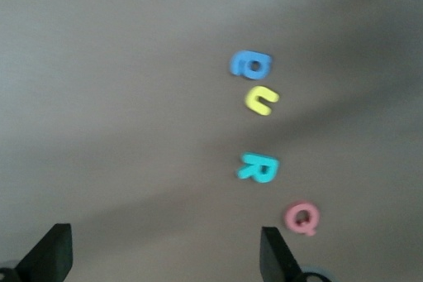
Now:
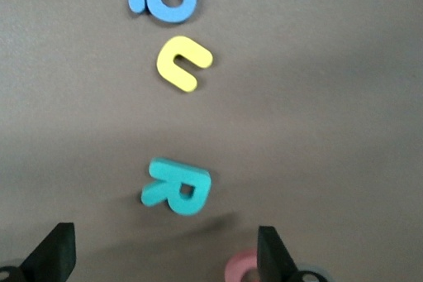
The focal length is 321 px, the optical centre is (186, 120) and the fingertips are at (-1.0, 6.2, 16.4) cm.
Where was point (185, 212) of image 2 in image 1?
[263, 181]
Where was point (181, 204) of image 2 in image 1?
[260, 176]
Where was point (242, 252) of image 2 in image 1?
[295, 202]
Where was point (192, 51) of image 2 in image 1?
[267, 94]
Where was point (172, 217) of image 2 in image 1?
[255, 183]
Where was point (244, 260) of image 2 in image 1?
[296, 207]
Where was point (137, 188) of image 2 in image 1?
[234, 169]
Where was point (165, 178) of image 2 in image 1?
[251, 162]
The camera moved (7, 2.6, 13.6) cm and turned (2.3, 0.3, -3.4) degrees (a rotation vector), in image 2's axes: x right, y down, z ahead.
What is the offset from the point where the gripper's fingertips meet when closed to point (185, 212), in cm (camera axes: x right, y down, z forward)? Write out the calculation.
Match in image 1: (263, 181)
Lens distortion: small
With the camera's turn undone = (263, 181) rotated by (-2.3, -0.3, 3.4) degrees = (258, 199)
Parallax in x = 258 - 185 = 73 px
Pixels from centre = 258 - 186 = 72 px
Depth = (focal length * move right - pixels from centre * move ahead) / parallax = (321 * 7 - 72 * 13.6) / 73 = (2247 - 979.2) / 73 = 1267.8 / 73 = 17.4 cm
Right of the camera = (x - centre x) * depth / focal length = (185 - 186) * 17.4 / 321 = -0.1 cm
Down from the camera = (y - centre y) * depth / focal length = (212 - 120) * 17.4 / 321 = 5.0 cm
From the fingertips = (right, down, depth) - fingertips = (-0.1, 5.0, 17.4) - (-1.0, 6.2, 16.4) = (0.9, -1.2, 1.0) cm
Would the fingertips close on that exact spot? maybe
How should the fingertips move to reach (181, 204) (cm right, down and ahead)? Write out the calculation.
Match in image 1: (260, 176)
Lens distortion: small
With the camera's turn undone = (260, 176) rotated by (-2.3, -0.3, 3.4) degrees = (255, 194)
Parallax in x = 255 - 181 = 74 px
Pixels from centre = 255 - 186 = 69 px
Depth = (focal length * move right - pixels from centre * move ahead) / parallax = (321 * 7 - 69 * 13.6) / 74 = (2247 - 938.4) / 74 = 1308.6 / 74 = 17.7 cm
Right of the camera = (x - centre x) * depth / focal length = (181 - 186) * 17.7 / 321 = -0.3 cm
Down from the camera = (y - centre y) * depth / focal length = (204 - 120) * 17.7 / 321 = 4.6 cm
From the fingertips = (right, down, depth) - fingertips = (-0.3, 4.6, 17.7) - (-1.0, 6.2, 16.4) = (0.7, -1.6, 1.3) cm
Would the fingertips close on that exact spot? maybe
